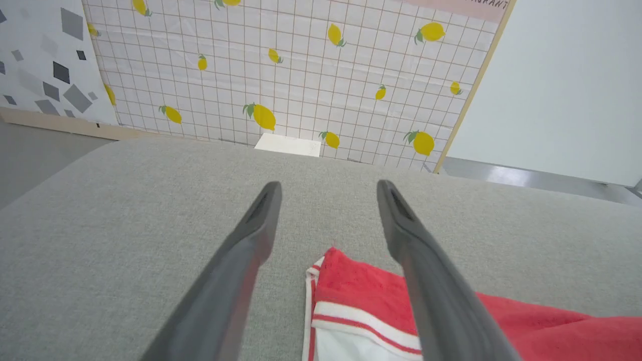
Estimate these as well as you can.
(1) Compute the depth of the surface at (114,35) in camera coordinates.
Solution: roughly 77.3 cm
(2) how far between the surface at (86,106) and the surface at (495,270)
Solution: roughly 134.0 cm
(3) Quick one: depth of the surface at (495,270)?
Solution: roughly 25.4 cm
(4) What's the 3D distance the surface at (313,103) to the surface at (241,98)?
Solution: roughly 25.5 cm
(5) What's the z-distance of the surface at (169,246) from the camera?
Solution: roughly 23.5 cm
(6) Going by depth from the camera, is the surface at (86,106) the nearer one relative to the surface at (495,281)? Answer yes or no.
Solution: no
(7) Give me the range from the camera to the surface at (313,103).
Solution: roughly 86.1 cm
